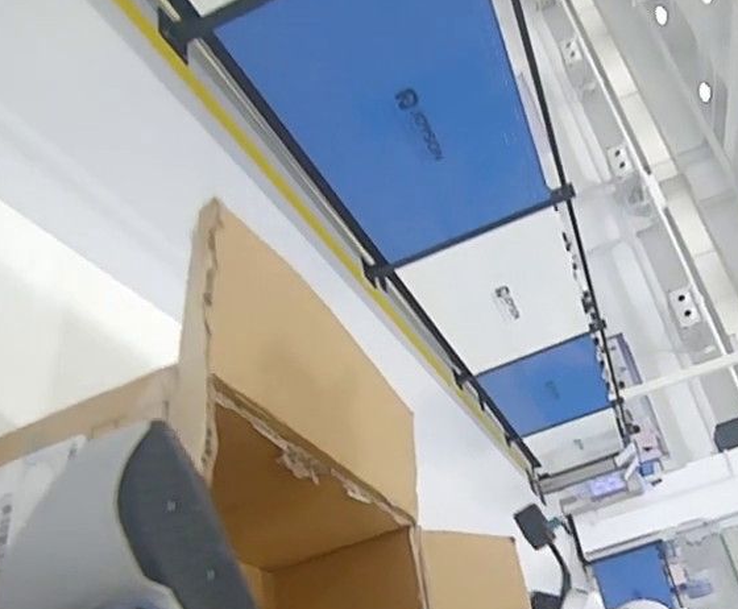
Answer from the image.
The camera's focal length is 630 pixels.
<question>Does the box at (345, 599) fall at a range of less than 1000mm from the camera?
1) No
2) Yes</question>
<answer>2</answer>
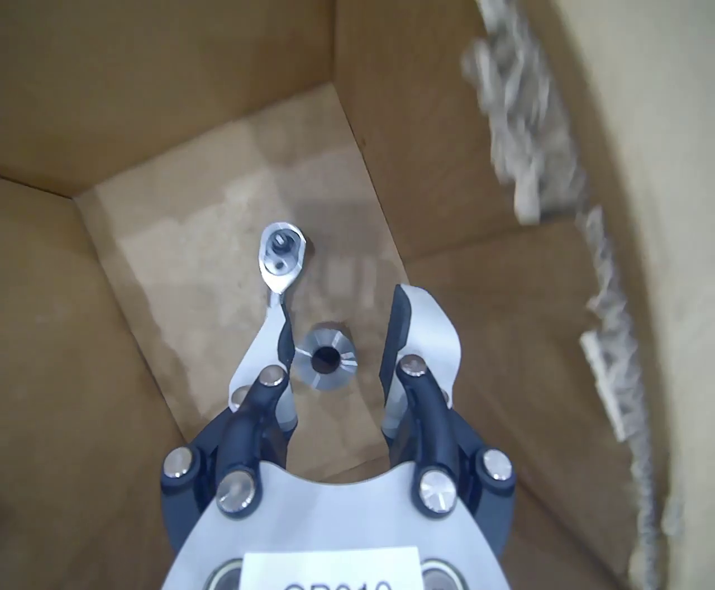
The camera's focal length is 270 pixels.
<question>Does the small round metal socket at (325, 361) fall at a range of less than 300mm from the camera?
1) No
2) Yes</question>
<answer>2</answer>
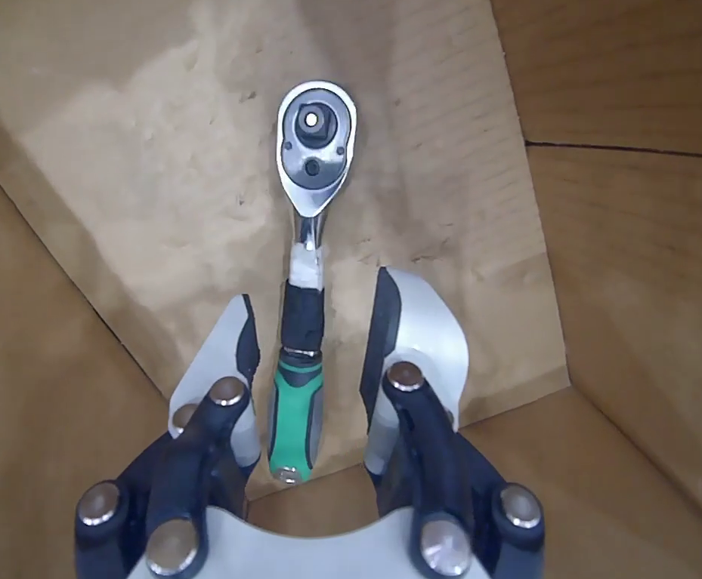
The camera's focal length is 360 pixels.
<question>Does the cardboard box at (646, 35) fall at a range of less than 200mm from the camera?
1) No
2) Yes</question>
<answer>2</answer>
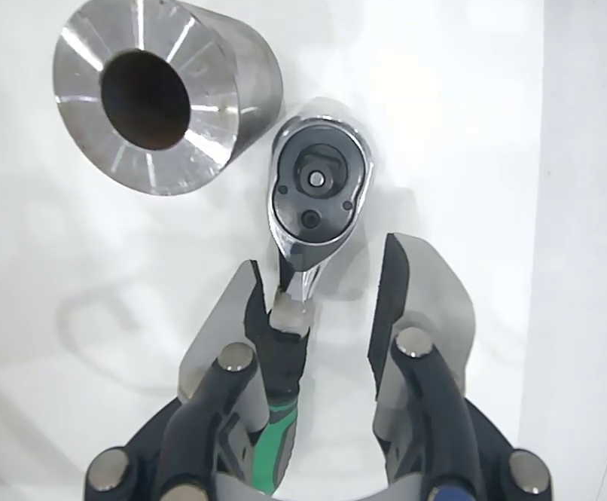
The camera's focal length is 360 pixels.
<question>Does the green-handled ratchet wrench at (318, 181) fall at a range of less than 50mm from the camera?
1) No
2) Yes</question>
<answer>1</answer>
